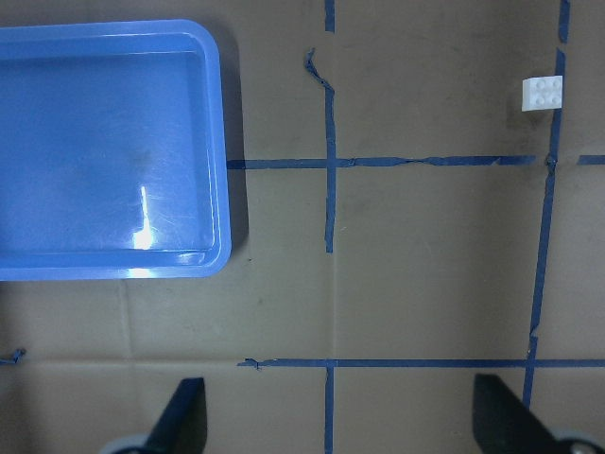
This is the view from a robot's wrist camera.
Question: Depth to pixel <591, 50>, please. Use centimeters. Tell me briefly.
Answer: Measured from the camera, pixel <591, 50> is 45 cm away.

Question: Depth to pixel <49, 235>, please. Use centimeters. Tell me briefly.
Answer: Measured from the camera, pixel <49, 235> is 51 cm away.

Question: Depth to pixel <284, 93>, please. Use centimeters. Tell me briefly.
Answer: Measured from the camera, pixel <284, 93> is 47 cm away.

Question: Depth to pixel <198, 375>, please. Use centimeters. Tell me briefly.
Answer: Measured from the camera, pixel <198, 375> is 54 cm away.

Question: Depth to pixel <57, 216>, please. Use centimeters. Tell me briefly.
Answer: Measured from the camera, pixel <57, 216> is 50 cm away.

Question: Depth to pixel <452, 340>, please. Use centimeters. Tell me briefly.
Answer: Measured from the camera, pixel <452, 340> is 52 cm away.

